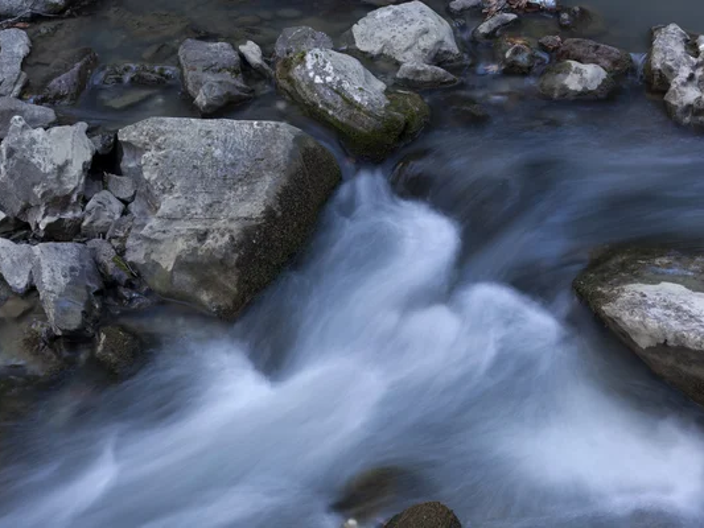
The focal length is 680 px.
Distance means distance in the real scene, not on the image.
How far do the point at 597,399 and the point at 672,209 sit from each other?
7.82ft

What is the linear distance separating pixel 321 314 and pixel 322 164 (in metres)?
1.58

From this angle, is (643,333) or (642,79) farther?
(642,79)

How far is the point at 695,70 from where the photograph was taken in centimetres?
796

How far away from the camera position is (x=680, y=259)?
20.0 feet

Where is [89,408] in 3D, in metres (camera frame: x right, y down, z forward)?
(-2.22, 1.22, 5.71)

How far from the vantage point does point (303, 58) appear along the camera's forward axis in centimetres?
769

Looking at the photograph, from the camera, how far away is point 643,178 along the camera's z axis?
7.19m

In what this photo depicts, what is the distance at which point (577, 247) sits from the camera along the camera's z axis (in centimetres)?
658

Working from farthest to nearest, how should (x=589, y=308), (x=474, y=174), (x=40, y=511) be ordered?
1. (x=474, y=174)
2. (x=589, y=308)
3. (x=40, y=511)

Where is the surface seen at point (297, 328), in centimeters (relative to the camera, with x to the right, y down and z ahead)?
(-50, 59, 629)

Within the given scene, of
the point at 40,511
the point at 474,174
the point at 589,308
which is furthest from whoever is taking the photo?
the point at 474,174

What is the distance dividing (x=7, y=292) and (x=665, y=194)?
256 inches

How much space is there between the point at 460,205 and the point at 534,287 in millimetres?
1275

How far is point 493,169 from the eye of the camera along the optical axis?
7.39m

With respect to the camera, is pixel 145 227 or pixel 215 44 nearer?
pixel 145 227

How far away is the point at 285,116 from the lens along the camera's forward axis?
25.7ft

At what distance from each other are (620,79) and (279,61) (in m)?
4.17

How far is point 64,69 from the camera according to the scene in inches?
343

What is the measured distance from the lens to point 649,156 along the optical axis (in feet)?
24.4

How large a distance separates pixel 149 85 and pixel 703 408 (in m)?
7.02

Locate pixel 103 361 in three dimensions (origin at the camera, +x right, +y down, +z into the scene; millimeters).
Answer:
(-2167, 847, 5914)

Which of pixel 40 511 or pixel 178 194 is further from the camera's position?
pixel 178 194
